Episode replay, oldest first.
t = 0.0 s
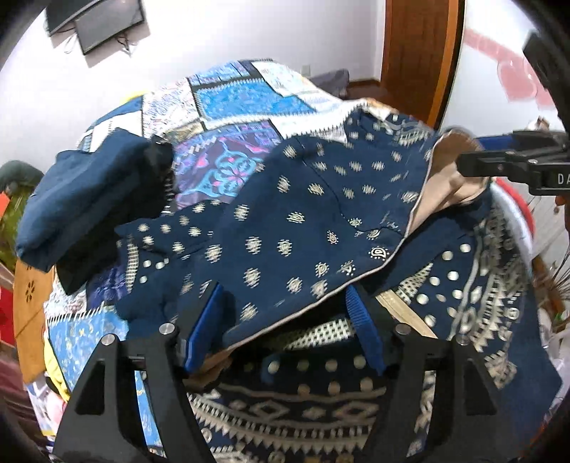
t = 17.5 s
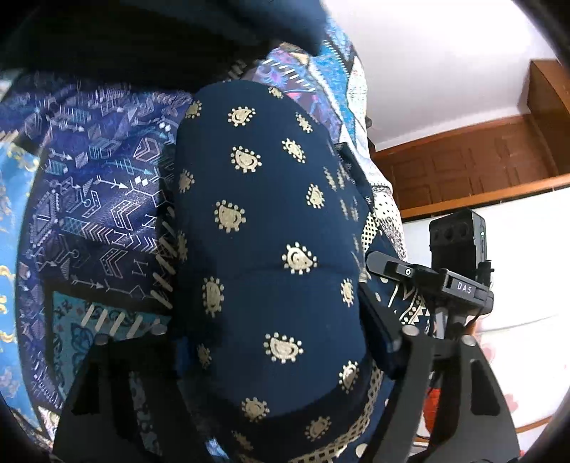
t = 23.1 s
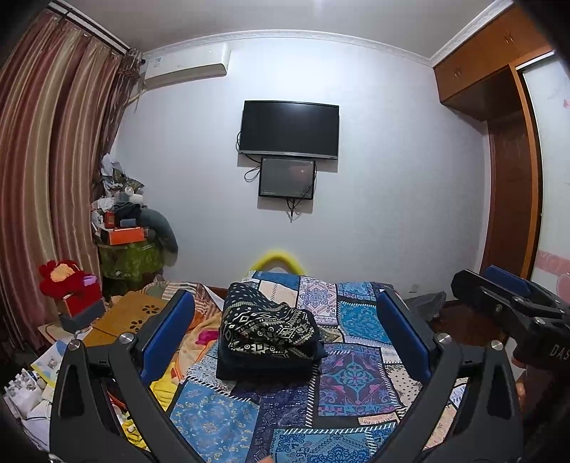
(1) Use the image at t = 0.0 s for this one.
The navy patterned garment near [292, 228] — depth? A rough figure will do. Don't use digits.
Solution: fifteen centimetres
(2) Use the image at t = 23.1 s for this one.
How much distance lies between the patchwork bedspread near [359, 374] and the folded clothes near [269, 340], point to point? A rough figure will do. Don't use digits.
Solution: twenty-seven centimetres
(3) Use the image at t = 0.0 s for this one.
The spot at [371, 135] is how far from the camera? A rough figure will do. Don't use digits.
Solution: twenty-three centimetres
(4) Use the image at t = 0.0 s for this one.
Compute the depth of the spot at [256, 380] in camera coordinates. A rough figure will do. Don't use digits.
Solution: thirteen centimetres
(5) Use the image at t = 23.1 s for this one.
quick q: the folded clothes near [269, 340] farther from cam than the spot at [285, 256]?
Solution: no
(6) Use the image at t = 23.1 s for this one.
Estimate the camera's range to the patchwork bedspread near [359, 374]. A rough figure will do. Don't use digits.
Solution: forty-six centimetres
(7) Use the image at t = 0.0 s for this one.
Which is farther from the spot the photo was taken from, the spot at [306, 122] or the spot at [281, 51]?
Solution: the spot at [281, 51]
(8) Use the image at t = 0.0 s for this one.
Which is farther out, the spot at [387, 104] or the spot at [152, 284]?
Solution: the spot at [387, 104]
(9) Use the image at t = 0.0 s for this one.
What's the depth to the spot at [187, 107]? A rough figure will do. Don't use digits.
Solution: forty-eight centimetres
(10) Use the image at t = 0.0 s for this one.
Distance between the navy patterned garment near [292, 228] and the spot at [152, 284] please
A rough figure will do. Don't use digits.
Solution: sixteen centimetres
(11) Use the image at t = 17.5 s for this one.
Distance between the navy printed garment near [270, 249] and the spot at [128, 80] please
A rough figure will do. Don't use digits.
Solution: fifteen centimetres
